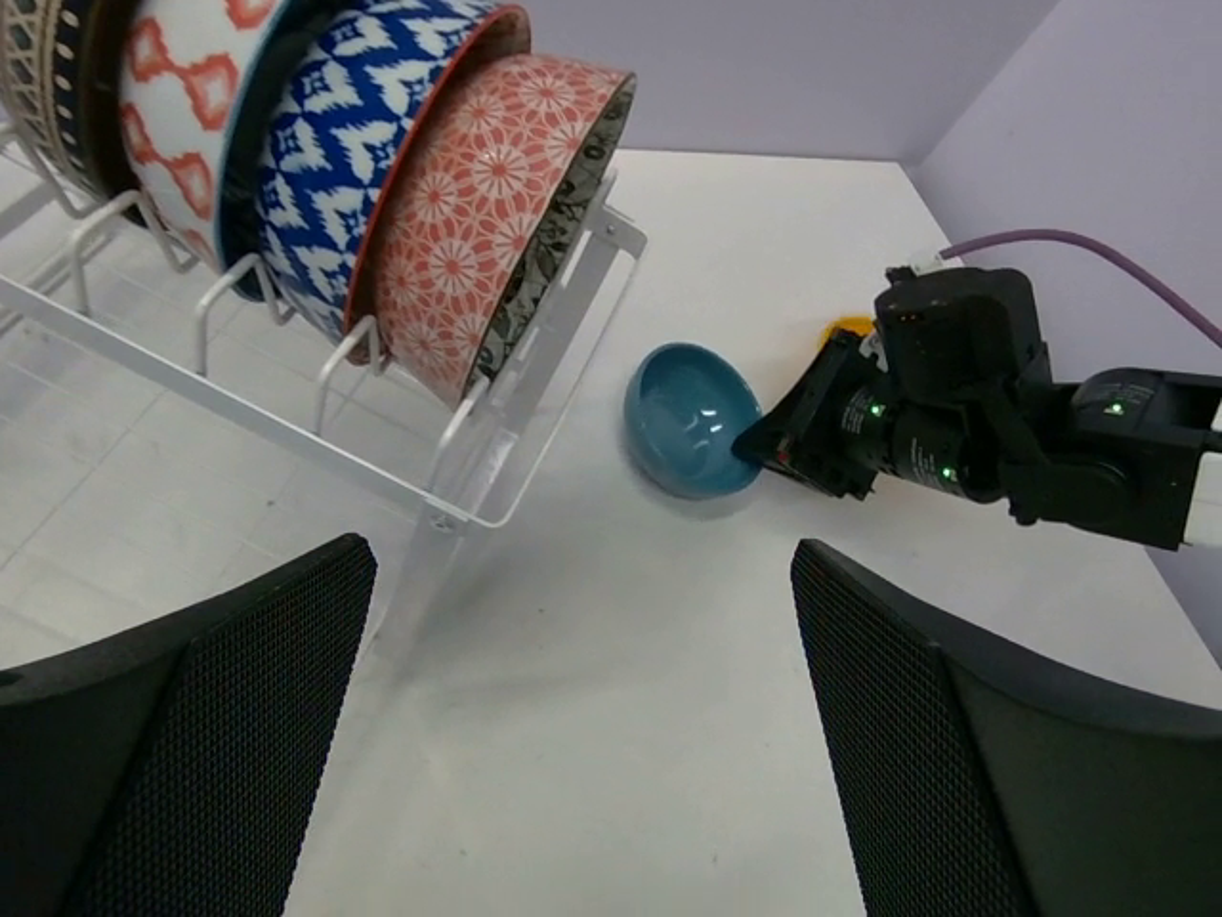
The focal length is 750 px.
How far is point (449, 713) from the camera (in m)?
0.43
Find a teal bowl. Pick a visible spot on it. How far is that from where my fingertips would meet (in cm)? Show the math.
Where the fingertips would meet: at (578, 552), depth ≈ 14.9 cm
Teal bowl: at (690, 402), depth ≈ 57.0 cm
Forward = object depth − fingertip depth = 57.0 − 14.9 = 42.1 cm
Right of the fingertips ≈ 6.8 cm
Down from the fingertips ≈ -6.4 cm
Distance = √(forward² + right² + down²) = √(42.1² + 6.8² + (-6.4)²) = 43.1 cm
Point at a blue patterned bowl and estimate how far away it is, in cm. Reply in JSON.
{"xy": [371, 75], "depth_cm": 17.8}
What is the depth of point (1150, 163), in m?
0.70
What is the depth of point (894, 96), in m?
0.79
